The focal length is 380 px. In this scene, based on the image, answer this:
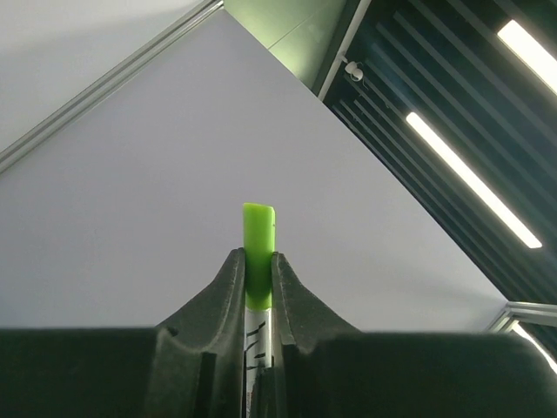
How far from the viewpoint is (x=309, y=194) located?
2.833ft

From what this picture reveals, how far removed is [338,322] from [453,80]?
2.260 m

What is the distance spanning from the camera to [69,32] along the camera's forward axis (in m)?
0.698

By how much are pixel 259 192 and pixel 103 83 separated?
0.443 meters

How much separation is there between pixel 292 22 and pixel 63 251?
4.832ft

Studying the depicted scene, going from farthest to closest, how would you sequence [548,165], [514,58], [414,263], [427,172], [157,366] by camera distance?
1. [427,172]
2. [548,165]
3. [514,58]
4. [414,263]
5. [157,366]

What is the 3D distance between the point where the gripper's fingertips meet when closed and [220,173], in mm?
729

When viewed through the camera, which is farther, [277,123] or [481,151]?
[481,151]

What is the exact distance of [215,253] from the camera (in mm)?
825

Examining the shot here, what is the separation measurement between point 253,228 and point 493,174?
2.453 metres

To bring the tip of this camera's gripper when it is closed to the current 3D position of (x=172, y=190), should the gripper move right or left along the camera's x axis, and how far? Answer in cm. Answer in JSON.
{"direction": "left", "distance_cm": 23.4}

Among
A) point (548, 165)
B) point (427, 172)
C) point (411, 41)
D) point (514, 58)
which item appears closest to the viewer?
point (514, 58)

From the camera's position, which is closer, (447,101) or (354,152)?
(354,152)

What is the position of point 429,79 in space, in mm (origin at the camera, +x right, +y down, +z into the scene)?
(830, -712, 2084)

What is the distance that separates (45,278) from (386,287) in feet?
2.443

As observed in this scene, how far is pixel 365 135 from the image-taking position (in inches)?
118.16

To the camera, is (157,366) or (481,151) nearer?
(157,366)

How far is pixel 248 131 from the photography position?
883 millimetres

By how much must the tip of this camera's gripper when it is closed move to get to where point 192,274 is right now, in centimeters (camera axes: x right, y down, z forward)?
(-18.1, 12.4, 66.4)

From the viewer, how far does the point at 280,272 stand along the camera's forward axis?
0.379 feet

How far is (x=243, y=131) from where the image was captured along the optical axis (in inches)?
34.73

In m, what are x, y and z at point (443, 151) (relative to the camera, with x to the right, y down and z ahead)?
(1.028, -0.362, 2.366)

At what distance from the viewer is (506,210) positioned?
2.314m

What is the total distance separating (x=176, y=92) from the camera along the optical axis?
0.889 metres

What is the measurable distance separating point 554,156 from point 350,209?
1.531 meters

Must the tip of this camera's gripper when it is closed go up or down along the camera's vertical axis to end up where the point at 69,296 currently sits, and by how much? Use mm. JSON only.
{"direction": "down", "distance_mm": 167}

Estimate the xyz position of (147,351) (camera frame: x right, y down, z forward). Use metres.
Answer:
(-0.011, 0.012, 0.032)
